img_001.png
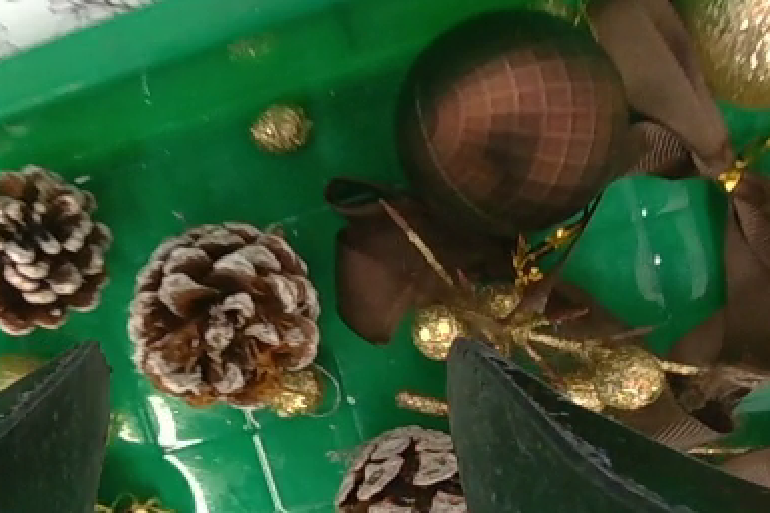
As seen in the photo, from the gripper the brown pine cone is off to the left.
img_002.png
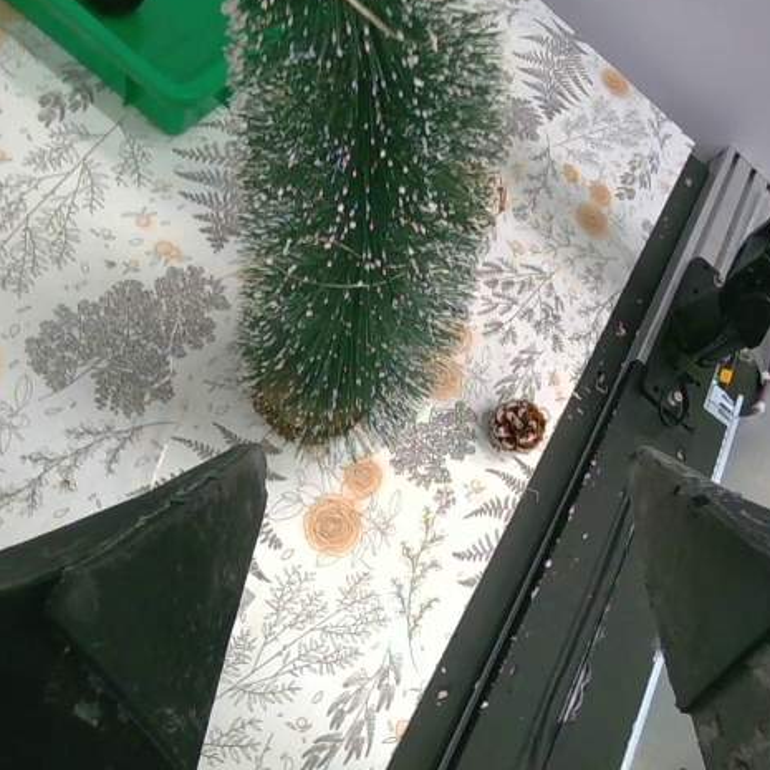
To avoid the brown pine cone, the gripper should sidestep left.
